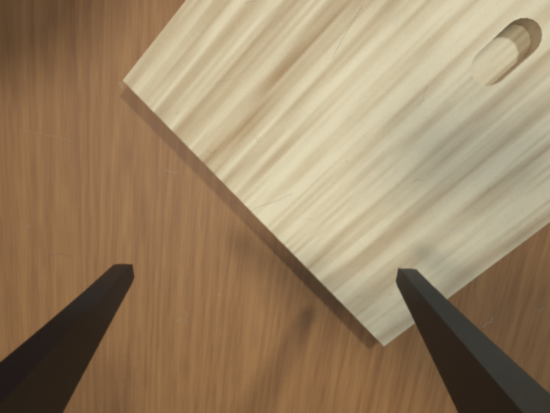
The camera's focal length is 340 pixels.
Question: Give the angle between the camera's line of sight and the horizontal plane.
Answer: 77°

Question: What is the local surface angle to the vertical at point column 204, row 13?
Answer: 90°

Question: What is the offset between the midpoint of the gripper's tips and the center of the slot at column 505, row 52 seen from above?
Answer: 10cm

